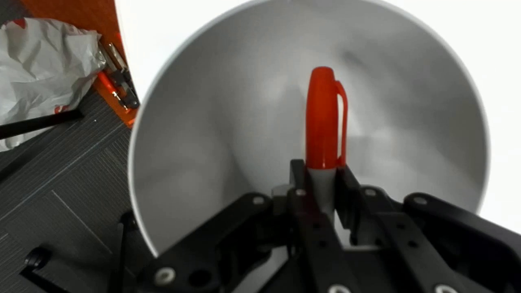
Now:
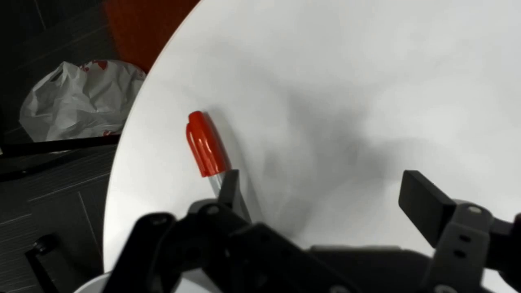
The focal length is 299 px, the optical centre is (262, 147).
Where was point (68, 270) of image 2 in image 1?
[75, 274]
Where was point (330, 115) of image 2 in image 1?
out of view
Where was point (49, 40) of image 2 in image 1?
out of view
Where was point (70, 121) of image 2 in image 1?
[8, 102]
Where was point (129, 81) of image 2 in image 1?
[60, 38]
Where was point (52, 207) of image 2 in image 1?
[28, 218]
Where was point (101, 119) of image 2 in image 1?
[46, 90]
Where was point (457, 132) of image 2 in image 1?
out of view
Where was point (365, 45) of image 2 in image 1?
out of view
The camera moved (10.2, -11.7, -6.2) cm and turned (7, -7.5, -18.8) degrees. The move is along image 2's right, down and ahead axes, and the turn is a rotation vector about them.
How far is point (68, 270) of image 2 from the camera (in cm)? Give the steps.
In image 1: (75, 274)
Lens distortion: small
Corrected for the turn = (75, 274) rotated by (-7, 7.5, 18.8) degrees = (83, 246)
Shift in y = 246 - 270 = -24 px
Pixels from centre = 246 - 147 = 99 px
Depth = (focal length * move down - pixels from centre * move ahead) / shift = (299 * (-11.7) - 99 * (-6.2)) / (-24) = (-3498.3 - (-613.8)) / (-24) = -2884.5 / (-24) = 120.2 cm
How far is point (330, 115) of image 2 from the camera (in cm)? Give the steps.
In image 1: out of view, so can't triangulate
Estimated depth: about 21.4 cm
